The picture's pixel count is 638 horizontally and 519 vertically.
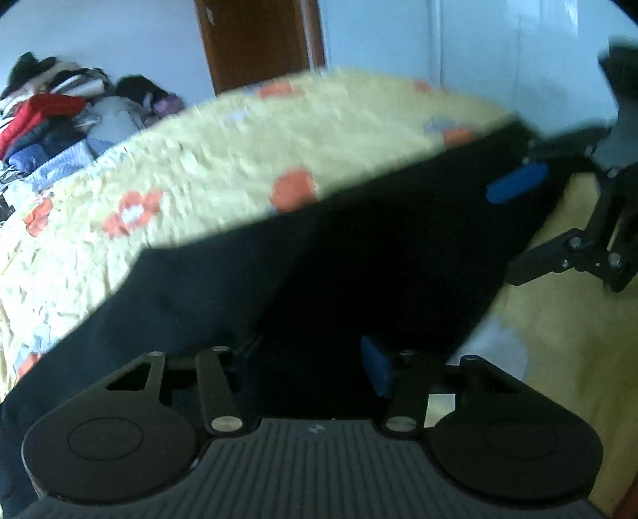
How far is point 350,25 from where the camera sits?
3.233ft

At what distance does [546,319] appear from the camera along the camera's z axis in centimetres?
16.4

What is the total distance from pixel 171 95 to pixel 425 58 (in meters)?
1.851

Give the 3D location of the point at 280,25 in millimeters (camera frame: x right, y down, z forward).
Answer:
(-300, -2056, 1876)

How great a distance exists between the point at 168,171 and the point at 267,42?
2.346 metres

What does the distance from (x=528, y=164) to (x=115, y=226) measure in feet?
1.452

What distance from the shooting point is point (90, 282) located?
251 millimetres

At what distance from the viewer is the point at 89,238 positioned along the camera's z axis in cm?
30.5

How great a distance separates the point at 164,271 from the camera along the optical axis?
217 mm

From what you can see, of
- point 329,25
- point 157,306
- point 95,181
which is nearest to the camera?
point 157,306

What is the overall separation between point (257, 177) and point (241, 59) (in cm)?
233.7

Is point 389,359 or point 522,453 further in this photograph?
point 389,359

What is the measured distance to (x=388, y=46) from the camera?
35.10 inches

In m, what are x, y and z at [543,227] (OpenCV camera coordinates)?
(0.223, -0.040, 0.224)

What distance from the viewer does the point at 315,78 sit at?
2.009 feet

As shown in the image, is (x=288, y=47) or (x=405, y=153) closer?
(x=405, y=153)

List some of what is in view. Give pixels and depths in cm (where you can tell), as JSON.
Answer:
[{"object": "brown door", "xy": [255, 40], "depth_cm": 187.7}, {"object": "yellow flowered bedspread", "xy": [239, 159], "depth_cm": 37.3}, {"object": "black pants", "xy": [359, 260]}]

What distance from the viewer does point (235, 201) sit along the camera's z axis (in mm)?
307
